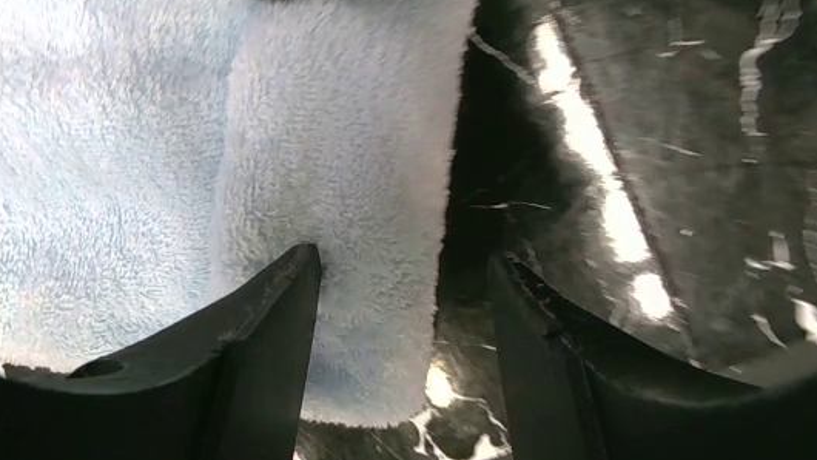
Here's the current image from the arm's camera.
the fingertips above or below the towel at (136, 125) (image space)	below
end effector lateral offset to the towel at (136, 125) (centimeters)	left by 6.8
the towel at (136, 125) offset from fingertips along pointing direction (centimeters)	2.9
